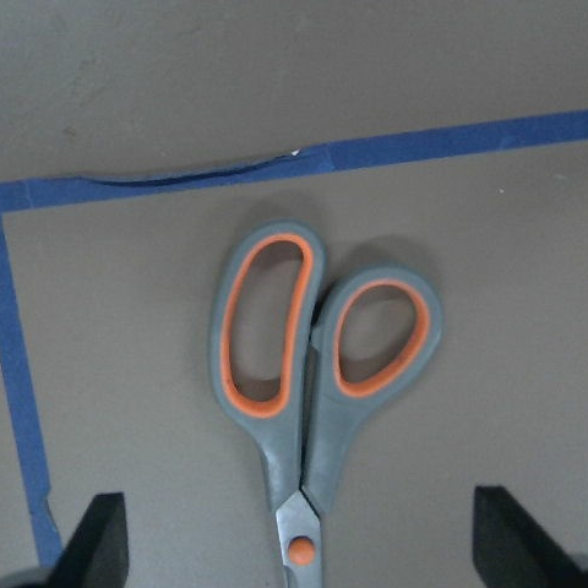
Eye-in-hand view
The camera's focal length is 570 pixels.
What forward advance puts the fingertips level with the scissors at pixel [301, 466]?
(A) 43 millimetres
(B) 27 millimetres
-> (A)
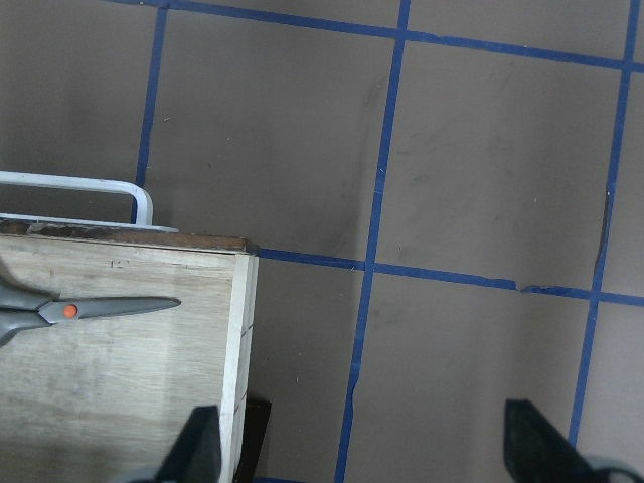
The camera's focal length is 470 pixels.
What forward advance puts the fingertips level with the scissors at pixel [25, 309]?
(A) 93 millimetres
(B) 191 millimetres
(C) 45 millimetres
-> (B)
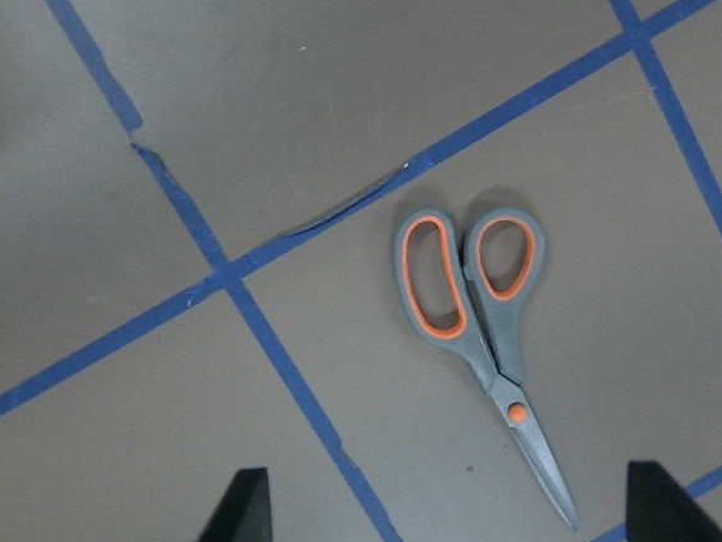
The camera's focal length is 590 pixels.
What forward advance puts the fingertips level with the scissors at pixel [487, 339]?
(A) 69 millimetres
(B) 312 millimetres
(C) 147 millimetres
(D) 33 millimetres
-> (C)
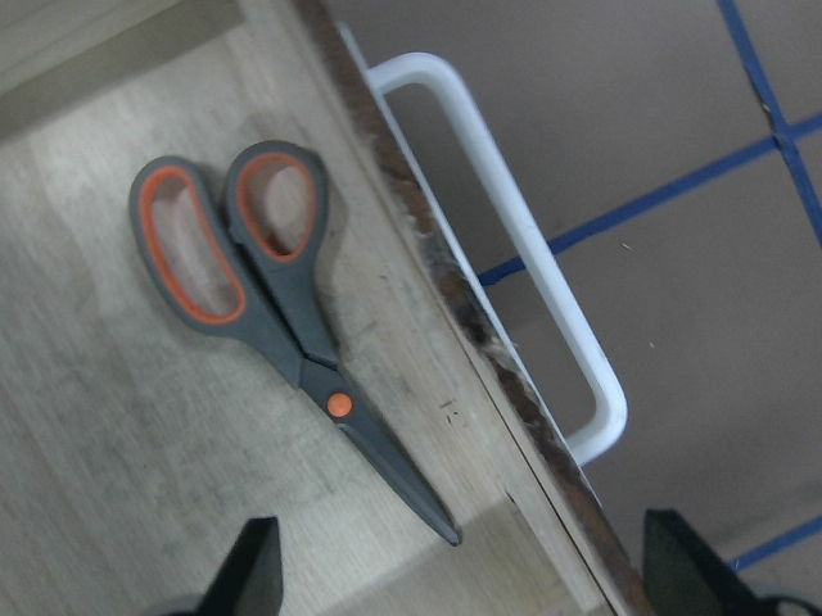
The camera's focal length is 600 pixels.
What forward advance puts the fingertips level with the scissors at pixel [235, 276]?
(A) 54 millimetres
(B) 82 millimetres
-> (B)
